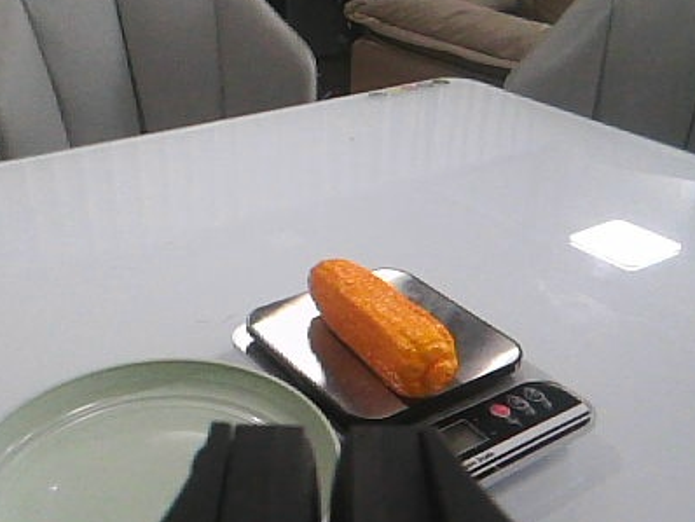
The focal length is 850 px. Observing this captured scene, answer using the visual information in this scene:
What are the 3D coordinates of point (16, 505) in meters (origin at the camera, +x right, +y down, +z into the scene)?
(-0.169, 0.125, 0.434)

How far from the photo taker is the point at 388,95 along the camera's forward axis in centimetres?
114.6

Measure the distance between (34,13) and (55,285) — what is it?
64.1 centimetres

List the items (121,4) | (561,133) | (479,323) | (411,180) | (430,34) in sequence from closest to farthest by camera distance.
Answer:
(479,323) → (411,180) → (561,133) → (121,4) → (430,34)

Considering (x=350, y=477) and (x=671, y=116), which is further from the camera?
(x=671, y=116)

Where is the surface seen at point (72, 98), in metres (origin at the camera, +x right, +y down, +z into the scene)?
(-0.387, -0.228, 1.207)

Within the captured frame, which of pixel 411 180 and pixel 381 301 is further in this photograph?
pixel 411 180

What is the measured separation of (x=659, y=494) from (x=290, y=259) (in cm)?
35.0

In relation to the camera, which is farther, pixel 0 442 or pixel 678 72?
pixel 678 72

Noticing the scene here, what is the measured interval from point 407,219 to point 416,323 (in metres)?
0.321

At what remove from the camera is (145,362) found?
0.523 meters

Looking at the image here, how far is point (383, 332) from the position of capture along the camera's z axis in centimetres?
49.0

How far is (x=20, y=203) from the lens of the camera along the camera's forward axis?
0.802 metres

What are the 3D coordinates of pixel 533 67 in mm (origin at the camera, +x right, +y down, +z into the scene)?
(254, -265, 1189)

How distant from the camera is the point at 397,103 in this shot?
111.6 cm

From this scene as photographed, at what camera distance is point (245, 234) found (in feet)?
2.496

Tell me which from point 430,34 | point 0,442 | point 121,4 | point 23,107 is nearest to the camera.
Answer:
point 0,442

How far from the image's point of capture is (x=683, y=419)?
545mm

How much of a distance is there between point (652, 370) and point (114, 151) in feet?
1.988

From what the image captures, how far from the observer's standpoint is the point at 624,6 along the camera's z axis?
46.89 inches

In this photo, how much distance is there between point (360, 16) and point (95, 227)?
4.697 feet

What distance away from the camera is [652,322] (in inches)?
25.55
